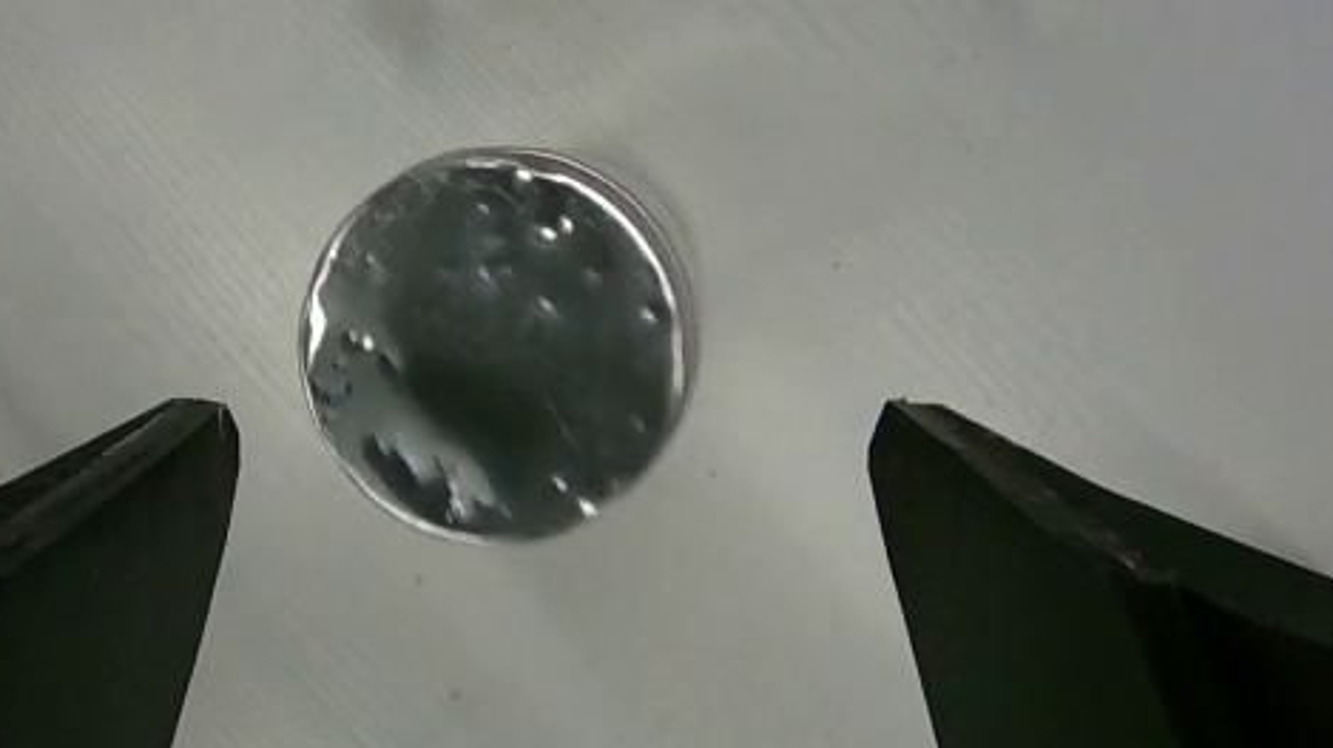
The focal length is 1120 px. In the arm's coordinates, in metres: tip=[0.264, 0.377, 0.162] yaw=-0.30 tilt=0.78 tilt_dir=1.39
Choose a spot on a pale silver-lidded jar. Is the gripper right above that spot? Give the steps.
Pale silver-lidded jar: at (493, 339)
Spot straight below the gripper: (556, 410)
Gap right in the image ≈ -0.010 m
Gap up in the image ≈ 0.011 m
Image right, in the arm's axes = (cos(yaw), sin(yaw)) = (cos(-0.30), sin(-0.30)) = (0.955, -0.296)
Image up, in the arm's axes = (-sin(yaw), cos(yaw)) = (0.296, 0.955)
Move = gap right × image right + gap up × image up = -0.010 × (0.955, -0.296) + 0.011 × (0.296, 0.955) = (-0.006, 0.013) m
New position = tip + move = (0.264, 0.377) + (-0.006, 0.013) = (0.258, 0.390) m
Distance to move = √((-0.006)² + 0.013²) = 0.014 m
Lined up (within 0.02 m)? 0.014 < 0.02, so yes
